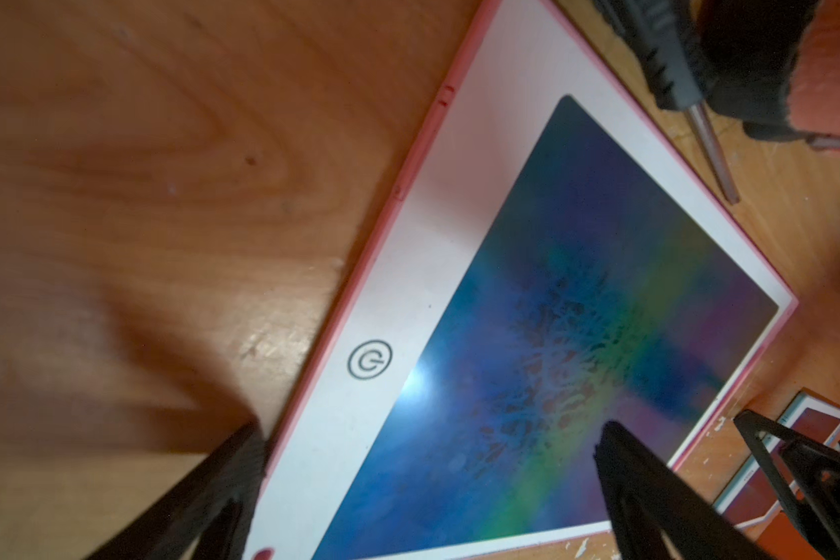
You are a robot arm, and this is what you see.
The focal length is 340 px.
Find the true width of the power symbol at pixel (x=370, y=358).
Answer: It measures about 1.4 centimetres.
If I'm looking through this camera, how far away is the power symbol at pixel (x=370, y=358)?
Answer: The power symbol at pixel (x=370, y=358) sits about 9.5 centimetres away.
